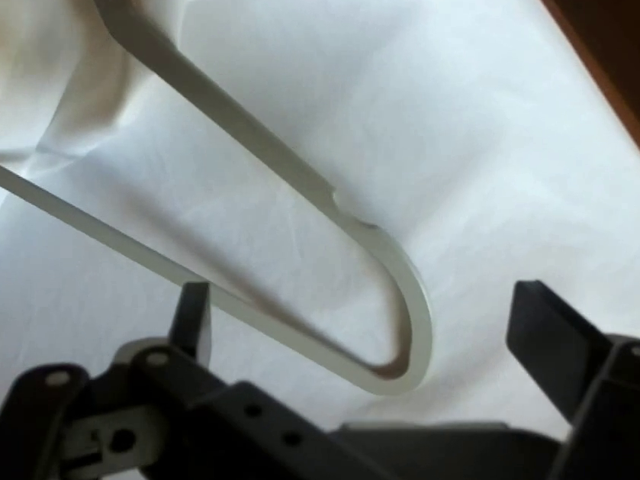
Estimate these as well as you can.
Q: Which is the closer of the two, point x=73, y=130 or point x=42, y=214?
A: point x=73, y=130
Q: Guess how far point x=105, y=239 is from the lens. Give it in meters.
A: 0.287 m
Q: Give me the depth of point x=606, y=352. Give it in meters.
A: 0.131 m
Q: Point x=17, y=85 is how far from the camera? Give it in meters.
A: 0.234 m
